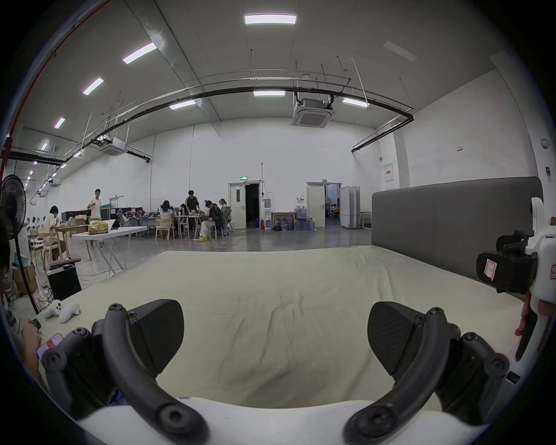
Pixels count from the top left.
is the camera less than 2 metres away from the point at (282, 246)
No
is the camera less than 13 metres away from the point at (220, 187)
Yes
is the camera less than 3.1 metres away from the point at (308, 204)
No
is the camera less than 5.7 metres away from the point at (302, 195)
No
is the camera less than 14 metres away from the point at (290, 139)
Yes
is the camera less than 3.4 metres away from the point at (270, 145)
No
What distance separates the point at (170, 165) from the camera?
About 6.64 metres
